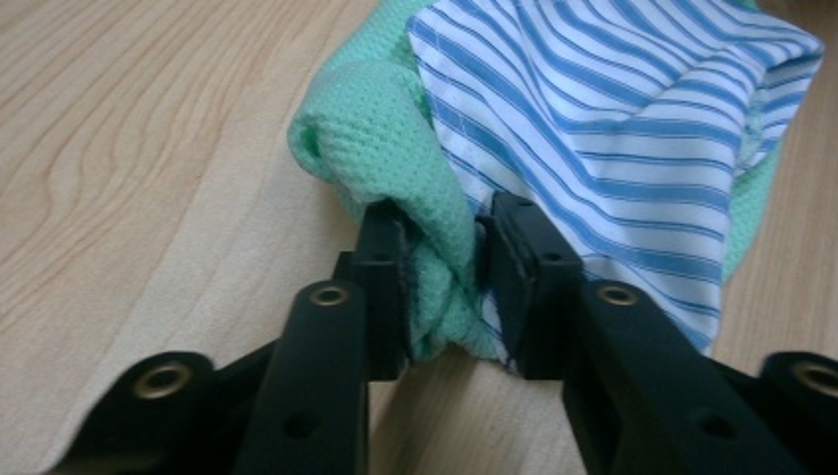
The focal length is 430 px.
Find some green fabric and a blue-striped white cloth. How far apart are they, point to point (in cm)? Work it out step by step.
Green fabric: at (362, 139), depth ≈ 8.6 cm
Blue-striped white cloth: at (611, 103), depth ≈ 12.7 cm
Gap in the image plane ≈ 7.1 cm
Depth gap = 12.7 - 8.6 = 4.1 cm
Distance = sqrt(gap in the image plane^2 + depth gap^2) = sqrt(7.1^2 + 4.1^2) = 8.2 cm
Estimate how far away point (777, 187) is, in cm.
13.5
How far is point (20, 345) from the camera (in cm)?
9.5
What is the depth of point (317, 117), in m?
0.09
